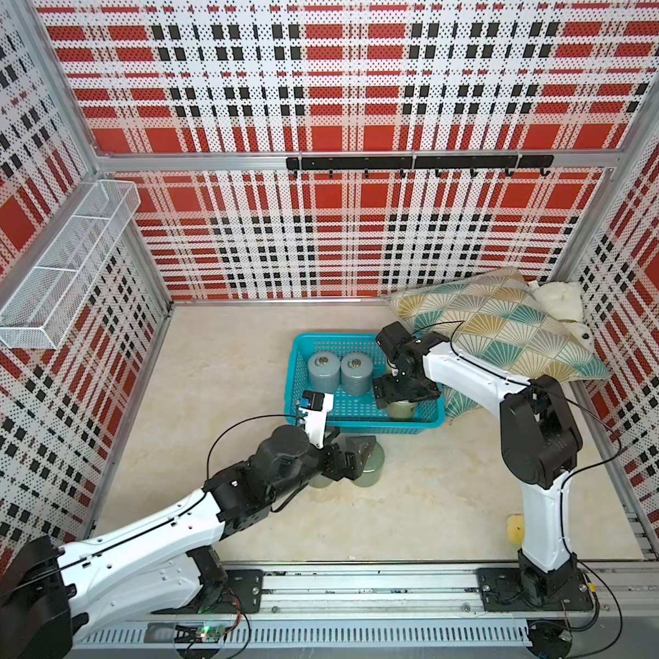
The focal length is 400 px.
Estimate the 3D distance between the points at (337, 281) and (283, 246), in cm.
20.7
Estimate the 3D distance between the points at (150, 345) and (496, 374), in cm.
100.0
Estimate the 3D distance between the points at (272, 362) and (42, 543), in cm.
70.7
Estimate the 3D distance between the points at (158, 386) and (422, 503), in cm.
72.4
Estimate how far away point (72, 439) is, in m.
0.853
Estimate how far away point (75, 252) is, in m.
0.806
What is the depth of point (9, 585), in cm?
42.9
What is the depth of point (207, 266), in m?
1.197
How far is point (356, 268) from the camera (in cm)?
122.3
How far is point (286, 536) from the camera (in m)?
0.817
